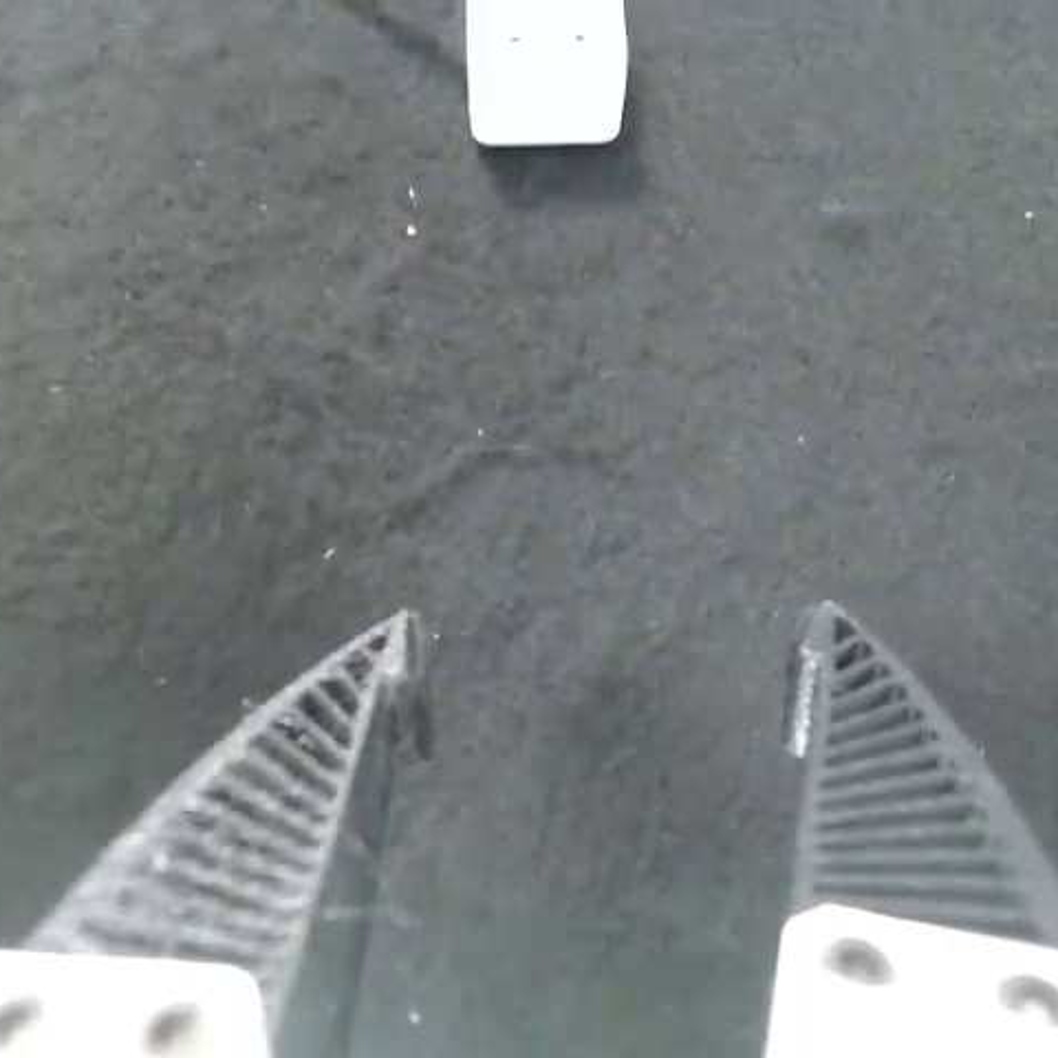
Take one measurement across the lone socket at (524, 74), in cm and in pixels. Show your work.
Real size ≈ 3.0 cm
Endpoints: (468, 74), (627, 74)
Size in pixels = 627 - 468 = 159 px
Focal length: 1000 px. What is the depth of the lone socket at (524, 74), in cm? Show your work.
Distance = focal length * real size / size in pixels = 1000 * 3.0 / 159 = 18.9 cm
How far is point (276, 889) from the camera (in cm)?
8.7
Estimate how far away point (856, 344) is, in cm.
18.8
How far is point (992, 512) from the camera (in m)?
0.177
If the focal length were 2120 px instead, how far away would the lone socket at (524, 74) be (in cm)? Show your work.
Distance = focal length * real size / size in pixels = 2120 * 3.0 / 159 = 40.0 cm
